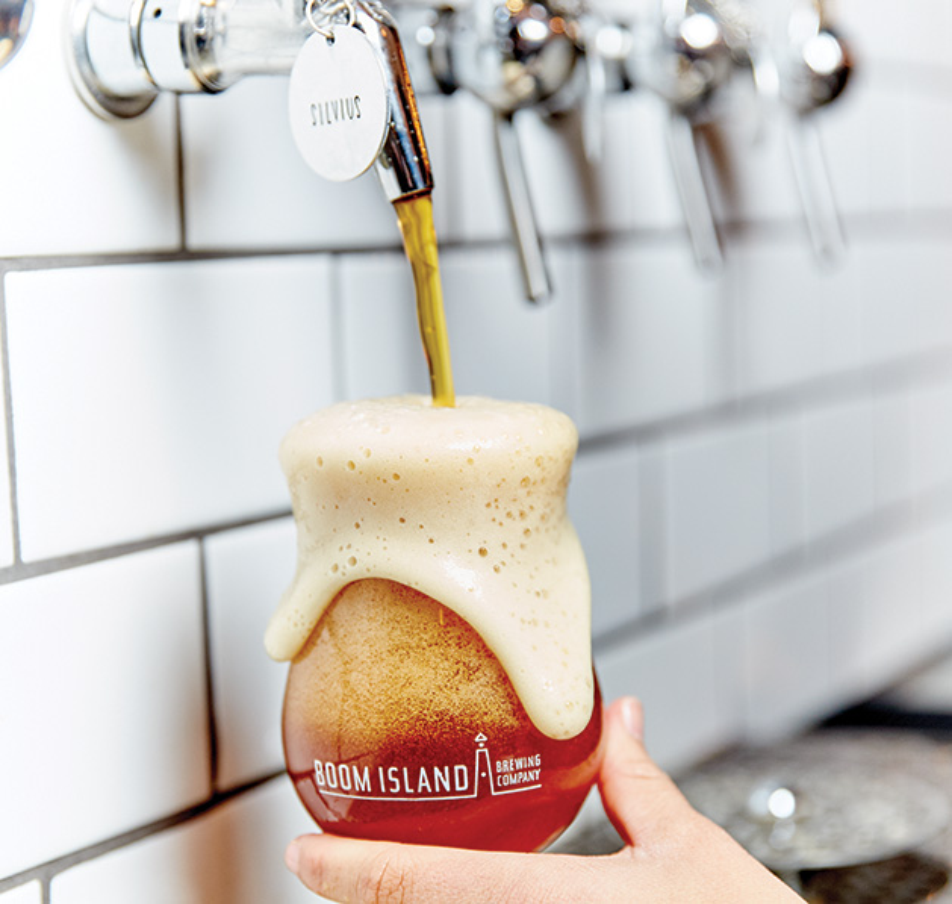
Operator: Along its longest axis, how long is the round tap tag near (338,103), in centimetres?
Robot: 4.0 cm
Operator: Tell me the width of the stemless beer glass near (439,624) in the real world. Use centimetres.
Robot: 8.3 cm
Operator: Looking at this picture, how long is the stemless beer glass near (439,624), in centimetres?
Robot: 11.6 cm
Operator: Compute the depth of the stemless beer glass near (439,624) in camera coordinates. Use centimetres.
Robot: 50.4 cm
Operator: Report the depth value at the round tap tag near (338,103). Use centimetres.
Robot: 49.8 cm
